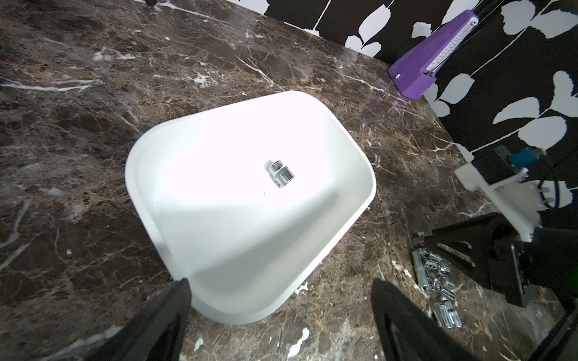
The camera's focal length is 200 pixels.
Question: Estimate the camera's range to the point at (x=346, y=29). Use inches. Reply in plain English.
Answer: Measured from the camera, the point at (x=346, y=29) is 22.3 inches away.

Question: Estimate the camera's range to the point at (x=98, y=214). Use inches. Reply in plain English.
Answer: Measured from the camera, the point at (x=98, y=214) is 6.9 inches away.

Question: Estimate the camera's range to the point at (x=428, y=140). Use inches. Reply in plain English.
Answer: Measured from the camera, the point at (x=428, y=140) is 20.9 inches away.

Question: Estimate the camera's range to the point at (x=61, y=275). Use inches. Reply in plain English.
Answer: Measured from the camera, the point at (x=61, y=275) is 5.9 inches away.

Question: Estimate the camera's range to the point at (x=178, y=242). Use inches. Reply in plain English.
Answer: Measured from the camera, the point at (x=178, y=242) is 7.4 inches away.

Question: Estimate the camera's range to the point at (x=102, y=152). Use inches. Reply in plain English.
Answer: Measured from the camera, the point at (x=102, y=152) is 7.8 inches away.

